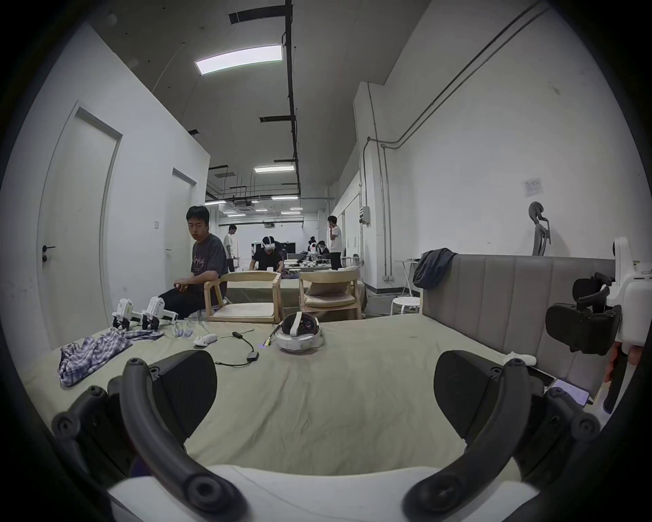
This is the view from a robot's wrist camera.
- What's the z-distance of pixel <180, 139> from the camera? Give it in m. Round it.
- ~2.16 metres
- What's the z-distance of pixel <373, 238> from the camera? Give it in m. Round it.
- ~3.99 metres
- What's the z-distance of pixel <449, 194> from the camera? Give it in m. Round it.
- ~2.35 metres
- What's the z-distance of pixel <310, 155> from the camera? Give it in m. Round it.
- ~7.03 metres
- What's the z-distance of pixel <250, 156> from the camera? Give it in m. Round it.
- ~6.72 metres
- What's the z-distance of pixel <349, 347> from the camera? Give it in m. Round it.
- ~0.75 metres
